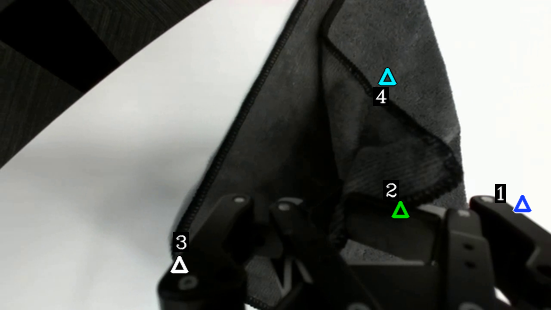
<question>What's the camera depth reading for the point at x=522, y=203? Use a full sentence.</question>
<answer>The distance from the camera to the point at x=522, y=203 comes out to 26.7 cm.</answer>
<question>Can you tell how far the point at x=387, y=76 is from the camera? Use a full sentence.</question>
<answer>The camera is separated from the point at x=387, y=76 by 21.4 cm.</answer>
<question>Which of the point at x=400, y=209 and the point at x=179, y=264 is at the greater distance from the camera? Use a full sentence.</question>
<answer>Comparing how far the point at x=400, y=209 and the point at x=179, y=264 are from the camera, the farther is the point at x=400, y=209.</answer>
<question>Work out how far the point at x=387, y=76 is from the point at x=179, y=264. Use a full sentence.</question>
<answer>In the real scene, the point at x=387, y=76 and the point at x=179, y=264 are separated by 18.0 cm, point to point.</answer>
